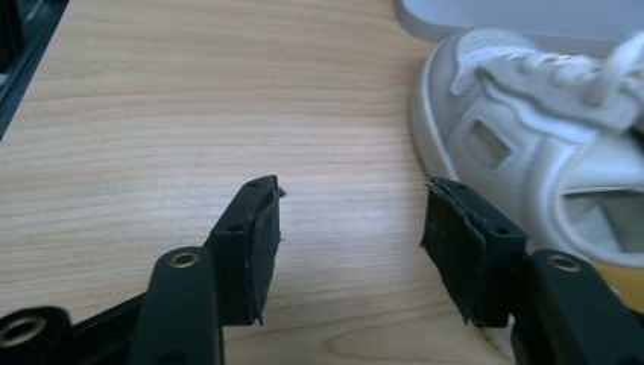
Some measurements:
| the point at column 151, row 55 camera distance | 7 inches |
| additional distance the point at column 309, row 151 beyond the point at column 614, row 72 | 3 inches |
| real distance the point at column 97, row 292 to the point at column 151, row 55 | 5 inches |
| estimated depth of the point at column 97, row 292 | 5 inches |
